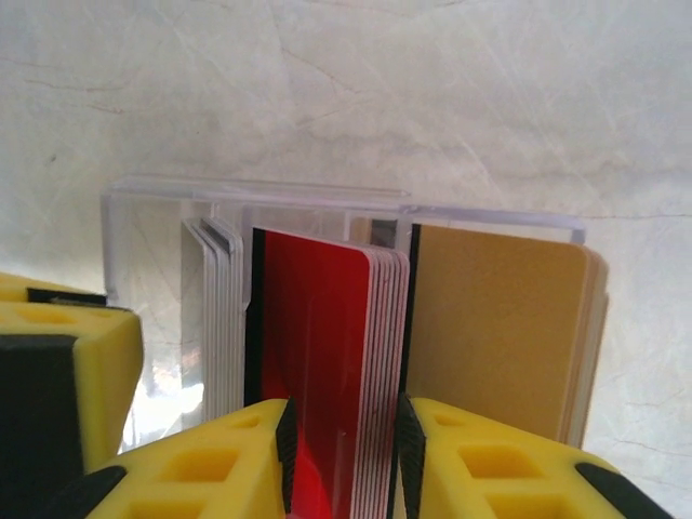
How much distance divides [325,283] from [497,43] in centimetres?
10.1

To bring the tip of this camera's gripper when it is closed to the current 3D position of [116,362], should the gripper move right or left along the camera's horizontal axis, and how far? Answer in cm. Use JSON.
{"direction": "left", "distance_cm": 4.8}

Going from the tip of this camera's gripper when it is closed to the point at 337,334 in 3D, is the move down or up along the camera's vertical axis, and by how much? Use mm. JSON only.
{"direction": "up", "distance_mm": 19}

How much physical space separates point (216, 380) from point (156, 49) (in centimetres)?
10.4

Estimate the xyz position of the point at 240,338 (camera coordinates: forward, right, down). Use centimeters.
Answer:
(9.3, -2.2, 1.7)

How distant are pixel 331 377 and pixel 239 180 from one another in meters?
0.08

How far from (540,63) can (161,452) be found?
149mm

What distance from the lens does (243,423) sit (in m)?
0.08

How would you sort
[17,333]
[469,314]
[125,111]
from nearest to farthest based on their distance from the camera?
[17,333] < [469,314] < [125,111]

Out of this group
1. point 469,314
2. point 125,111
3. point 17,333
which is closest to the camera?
point 17,333

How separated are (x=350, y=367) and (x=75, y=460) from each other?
5.3 cm

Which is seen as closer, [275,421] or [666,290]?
[275,421]

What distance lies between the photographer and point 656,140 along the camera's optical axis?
0.14 metres

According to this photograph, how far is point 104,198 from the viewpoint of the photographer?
0.452 feet

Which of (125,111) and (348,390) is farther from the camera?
(125,111)

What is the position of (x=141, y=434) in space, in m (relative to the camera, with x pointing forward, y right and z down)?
(0.152, -0.072, 0.063)

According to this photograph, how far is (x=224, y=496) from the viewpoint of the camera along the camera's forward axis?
5.7 cm

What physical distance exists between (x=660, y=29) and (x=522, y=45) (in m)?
0.04

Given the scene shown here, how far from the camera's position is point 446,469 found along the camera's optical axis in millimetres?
62

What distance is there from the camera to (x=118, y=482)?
0.06m

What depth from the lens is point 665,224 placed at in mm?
148

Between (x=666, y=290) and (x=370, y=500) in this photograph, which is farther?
(x=666, y=290)

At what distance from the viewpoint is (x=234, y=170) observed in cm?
13.8

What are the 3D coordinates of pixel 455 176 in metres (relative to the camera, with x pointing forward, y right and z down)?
(0.141, 0.038, -0.028)

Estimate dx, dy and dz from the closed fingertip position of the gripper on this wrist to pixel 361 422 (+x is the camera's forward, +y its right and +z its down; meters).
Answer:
(-0.005, 0.003, -0.002)

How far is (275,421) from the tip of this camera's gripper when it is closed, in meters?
0.02

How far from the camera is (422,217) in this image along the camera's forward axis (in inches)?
5.61
